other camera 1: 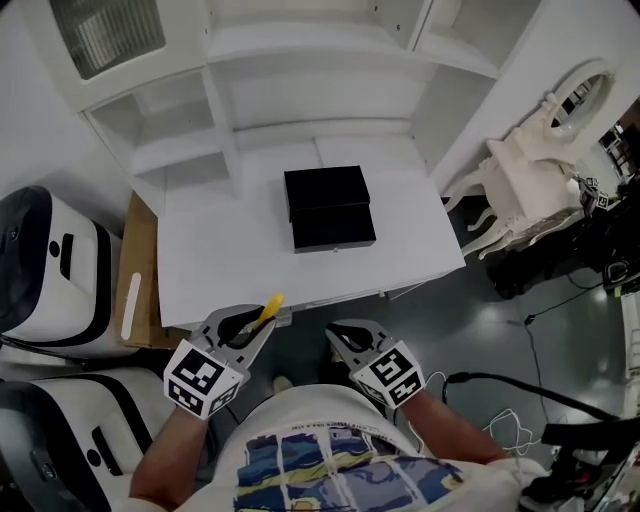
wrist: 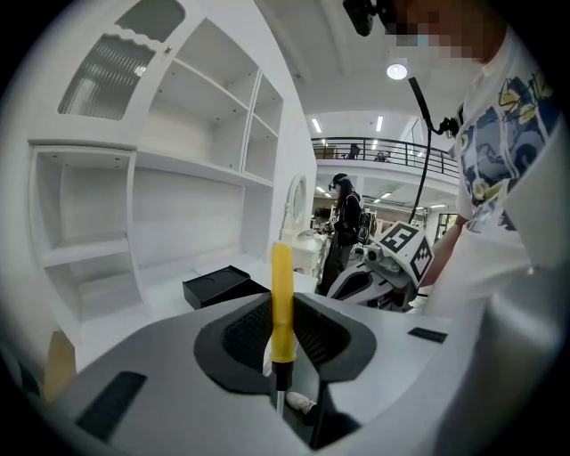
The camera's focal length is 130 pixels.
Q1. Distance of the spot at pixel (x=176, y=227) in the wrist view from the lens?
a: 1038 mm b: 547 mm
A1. b: 547 mm

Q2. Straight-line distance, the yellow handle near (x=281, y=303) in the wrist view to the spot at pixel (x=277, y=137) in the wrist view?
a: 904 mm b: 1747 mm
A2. a: 904 mm

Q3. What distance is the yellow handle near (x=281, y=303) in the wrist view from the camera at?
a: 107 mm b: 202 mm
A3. a: 107 mm

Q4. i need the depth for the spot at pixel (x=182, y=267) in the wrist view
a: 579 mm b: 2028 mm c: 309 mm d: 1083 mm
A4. a: 579 mm

